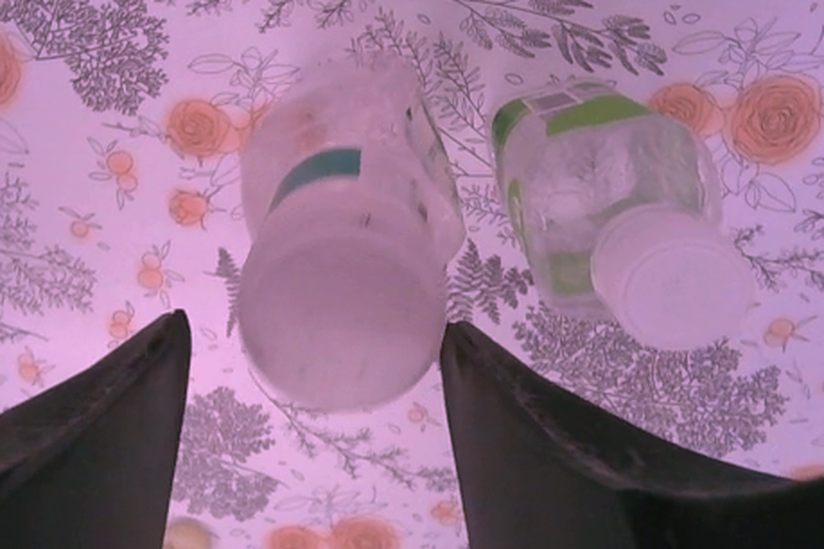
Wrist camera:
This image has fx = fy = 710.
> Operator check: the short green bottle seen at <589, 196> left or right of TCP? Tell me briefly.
right
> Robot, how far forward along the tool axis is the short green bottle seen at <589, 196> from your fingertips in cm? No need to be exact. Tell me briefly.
Approx. 6 centimeters.
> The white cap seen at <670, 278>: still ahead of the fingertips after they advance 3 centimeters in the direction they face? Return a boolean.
false
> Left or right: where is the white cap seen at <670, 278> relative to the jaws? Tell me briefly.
Right, judging by the image.
